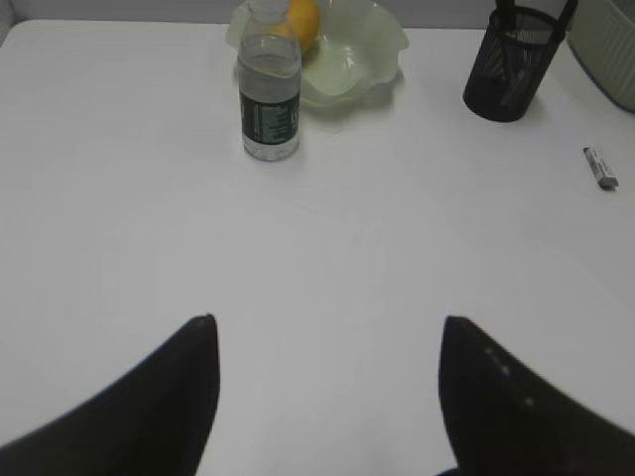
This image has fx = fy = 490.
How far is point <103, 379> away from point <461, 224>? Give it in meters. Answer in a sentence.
As the crow flies, point <103, 379> to point <461, 224> is 0.337 meters.
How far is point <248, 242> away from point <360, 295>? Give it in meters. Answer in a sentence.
As the crow flies, point <248, 242> to point <360, 295> is 0.112 meters.
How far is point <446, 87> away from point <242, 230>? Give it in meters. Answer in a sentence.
As the crow flies, point <446, 87> to point <242, 230> is 0.334 meters.
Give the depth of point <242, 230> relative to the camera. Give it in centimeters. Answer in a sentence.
The distance between the lens and point <242, 230> is 45.0 centimeters.
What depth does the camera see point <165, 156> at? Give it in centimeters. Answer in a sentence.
The depth of point <165, 156> is 50.2 centimeters.
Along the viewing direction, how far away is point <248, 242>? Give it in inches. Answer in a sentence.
The estimated depth of point <248, 242> from the camera is 17.4 inches.
